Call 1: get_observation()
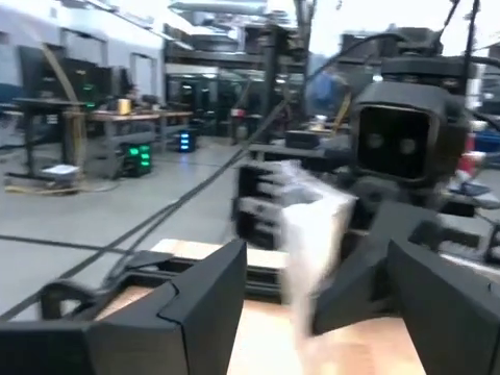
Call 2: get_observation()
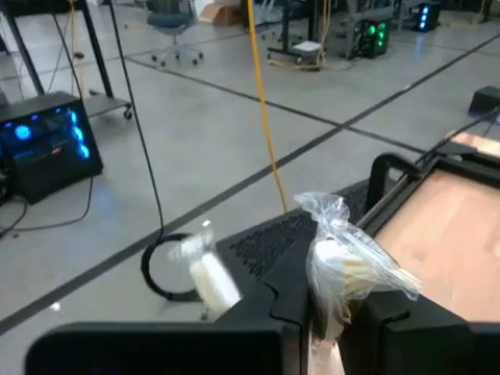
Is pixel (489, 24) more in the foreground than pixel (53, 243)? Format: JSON {"estimate": false}
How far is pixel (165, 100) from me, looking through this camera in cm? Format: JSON {"estimate_cm": 327}
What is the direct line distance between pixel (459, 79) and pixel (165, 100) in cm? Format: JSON {"estimate_cm": 311}
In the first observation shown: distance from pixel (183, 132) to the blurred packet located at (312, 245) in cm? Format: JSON {"estimate_cm": 628}
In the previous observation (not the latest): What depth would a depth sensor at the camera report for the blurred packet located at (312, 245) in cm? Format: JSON {"estimate_cm": 14}
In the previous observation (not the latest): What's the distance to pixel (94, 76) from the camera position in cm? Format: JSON {"estimate_cm": 448}
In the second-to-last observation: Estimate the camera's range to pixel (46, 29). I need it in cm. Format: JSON {"estimate_cm": 515}
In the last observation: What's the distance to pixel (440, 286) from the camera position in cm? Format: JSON {"estimate_cm": 34}
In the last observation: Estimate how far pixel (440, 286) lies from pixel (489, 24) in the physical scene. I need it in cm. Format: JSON {"estimate_cm": 712}
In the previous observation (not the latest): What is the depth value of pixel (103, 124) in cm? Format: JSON {"estimate_cm": 459}
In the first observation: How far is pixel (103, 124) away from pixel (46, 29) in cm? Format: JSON {"estimate_cm": 187}
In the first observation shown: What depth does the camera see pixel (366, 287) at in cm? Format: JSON {"estimate_cm": 14}
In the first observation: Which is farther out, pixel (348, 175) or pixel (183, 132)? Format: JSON {"estimate": "pixel (183, 132)"}
